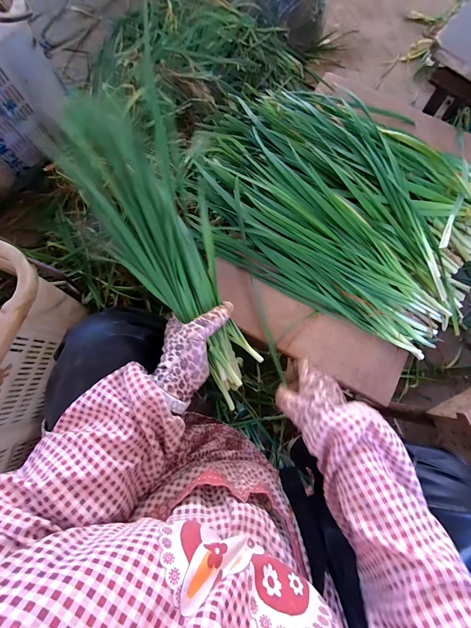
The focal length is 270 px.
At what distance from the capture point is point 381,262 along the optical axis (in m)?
0.42

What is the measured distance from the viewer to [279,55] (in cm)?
77.3

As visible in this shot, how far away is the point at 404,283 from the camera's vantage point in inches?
16.21

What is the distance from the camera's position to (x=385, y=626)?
23.2 centimetres

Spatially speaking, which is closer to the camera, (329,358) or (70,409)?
(70,409)

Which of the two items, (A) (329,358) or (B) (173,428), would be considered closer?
(B) (173,428)

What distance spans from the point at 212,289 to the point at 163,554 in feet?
0.87

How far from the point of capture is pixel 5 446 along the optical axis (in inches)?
21.40

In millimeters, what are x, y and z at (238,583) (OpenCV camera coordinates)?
(2, 203, 206)

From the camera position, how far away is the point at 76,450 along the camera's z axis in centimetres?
27.6

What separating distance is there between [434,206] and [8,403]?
0.81 m

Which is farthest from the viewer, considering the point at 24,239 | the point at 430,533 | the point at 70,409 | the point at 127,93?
the point at 24,239

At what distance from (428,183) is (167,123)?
568 millimetres

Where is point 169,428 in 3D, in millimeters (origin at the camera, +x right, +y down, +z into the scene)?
(-72, 126, 300)

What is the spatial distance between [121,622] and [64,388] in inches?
9.03

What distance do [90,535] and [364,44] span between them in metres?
1.56

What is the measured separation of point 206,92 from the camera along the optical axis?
685 mm

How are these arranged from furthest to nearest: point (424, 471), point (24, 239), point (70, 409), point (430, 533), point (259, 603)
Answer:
1. point (24, 239)
2. point (424, 471)
3. point (70, 409)
4. point (430, 533)
5. point (259, 603)

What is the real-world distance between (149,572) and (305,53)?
4.633 feet

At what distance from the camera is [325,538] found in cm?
34.7

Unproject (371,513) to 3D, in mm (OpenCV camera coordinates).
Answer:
(129, 190, 261)

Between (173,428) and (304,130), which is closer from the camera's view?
(173,428)

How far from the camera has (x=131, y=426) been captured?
0.29 meters
